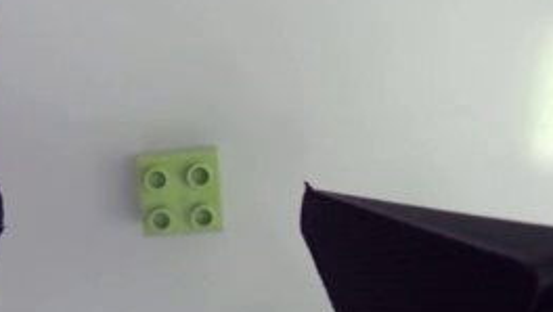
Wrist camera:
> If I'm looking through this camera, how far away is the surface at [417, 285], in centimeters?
about 7.3 centimeters
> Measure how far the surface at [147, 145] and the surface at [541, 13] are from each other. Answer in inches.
about 8.1 inches
